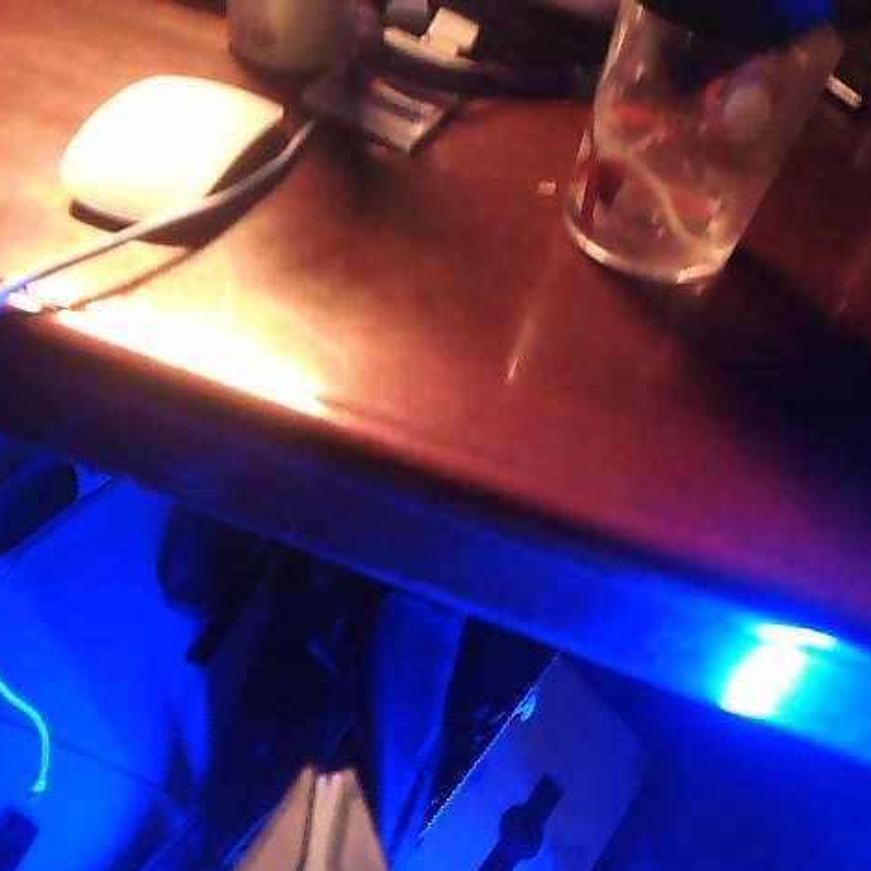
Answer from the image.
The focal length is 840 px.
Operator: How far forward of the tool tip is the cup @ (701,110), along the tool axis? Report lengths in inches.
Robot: Approx. 10.0 in
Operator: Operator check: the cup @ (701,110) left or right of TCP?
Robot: Right
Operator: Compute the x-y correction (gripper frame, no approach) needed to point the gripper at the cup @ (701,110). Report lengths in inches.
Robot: 4.3 in right; 1.5 in up
